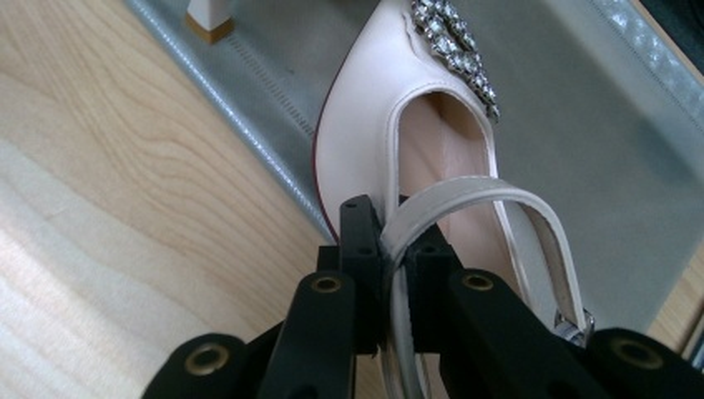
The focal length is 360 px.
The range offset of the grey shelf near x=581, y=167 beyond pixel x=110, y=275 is 7.4 cm.
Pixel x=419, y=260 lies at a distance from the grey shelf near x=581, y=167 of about 18.2 cm.
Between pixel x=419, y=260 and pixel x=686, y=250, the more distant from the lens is pixel x=686, y=250.
